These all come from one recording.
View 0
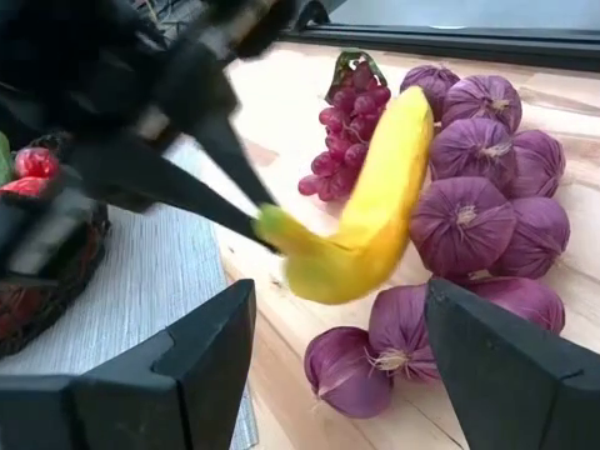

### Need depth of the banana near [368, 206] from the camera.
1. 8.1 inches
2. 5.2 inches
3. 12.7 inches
1

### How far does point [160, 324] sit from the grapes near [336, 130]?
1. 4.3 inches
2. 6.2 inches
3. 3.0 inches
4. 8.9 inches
4

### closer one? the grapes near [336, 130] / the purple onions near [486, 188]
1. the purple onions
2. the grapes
1

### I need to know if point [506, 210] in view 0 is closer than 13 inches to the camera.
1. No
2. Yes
2

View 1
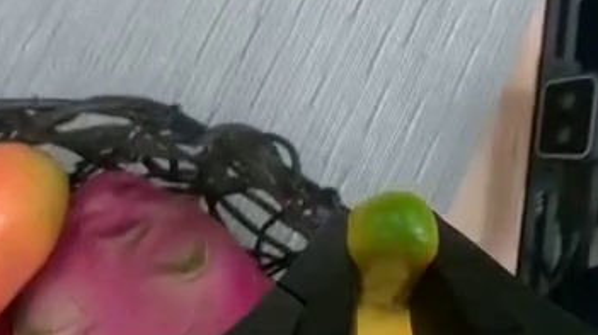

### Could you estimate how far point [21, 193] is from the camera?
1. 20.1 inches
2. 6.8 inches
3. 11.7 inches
2

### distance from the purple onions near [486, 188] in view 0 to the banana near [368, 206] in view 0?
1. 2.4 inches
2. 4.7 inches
1

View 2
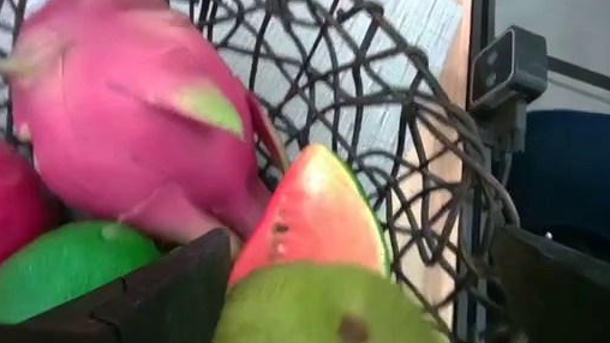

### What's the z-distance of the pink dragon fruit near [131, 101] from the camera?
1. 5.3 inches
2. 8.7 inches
1

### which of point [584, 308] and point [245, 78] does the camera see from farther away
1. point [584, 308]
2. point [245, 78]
2

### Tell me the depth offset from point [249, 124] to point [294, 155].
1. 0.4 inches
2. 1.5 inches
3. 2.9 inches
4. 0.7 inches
3

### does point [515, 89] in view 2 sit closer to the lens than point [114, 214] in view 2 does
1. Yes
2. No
2

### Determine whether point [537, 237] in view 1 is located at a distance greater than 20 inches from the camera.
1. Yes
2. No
2

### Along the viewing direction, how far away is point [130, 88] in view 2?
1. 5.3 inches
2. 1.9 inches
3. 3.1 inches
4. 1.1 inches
1

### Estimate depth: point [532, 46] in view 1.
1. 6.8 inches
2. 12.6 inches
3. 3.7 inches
2

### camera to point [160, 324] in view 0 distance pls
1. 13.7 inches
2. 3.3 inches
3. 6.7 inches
1

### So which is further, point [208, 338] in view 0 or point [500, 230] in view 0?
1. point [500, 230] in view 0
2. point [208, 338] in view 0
1

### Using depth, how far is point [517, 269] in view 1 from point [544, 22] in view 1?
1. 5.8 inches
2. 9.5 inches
1

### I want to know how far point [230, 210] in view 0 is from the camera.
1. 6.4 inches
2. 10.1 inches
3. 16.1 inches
1

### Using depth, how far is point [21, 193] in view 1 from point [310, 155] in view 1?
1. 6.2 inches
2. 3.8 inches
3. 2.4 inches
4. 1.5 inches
1

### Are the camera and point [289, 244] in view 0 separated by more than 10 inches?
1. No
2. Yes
1

